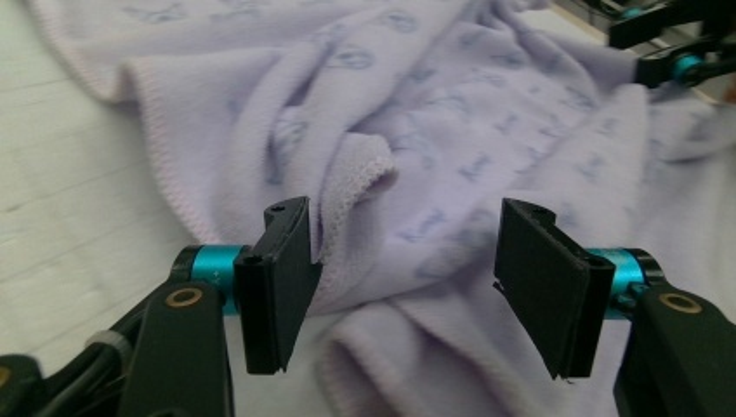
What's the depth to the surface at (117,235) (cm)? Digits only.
12.1
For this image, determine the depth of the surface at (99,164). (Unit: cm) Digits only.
13.5
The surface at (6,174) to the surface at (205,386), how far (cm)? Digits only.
12.9
